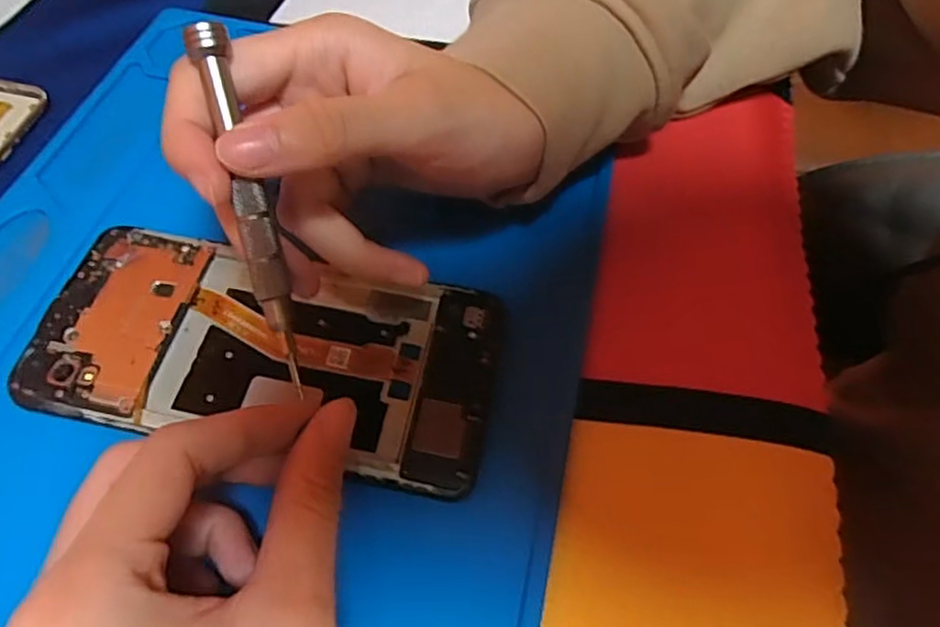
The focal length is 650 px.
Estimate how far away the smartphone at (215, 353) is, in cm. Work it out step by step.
Opposite edges: (43, 314), (491, 410)
Physical size across the line of sight: about 15.1 cm
Size in pixels = sqrt((491 - 43)^2 + (410 - 314)^2) = 458 px
Distance = focal length * physical size / size in pixels = 650 * 15.1 / 458 = 21.4 cm
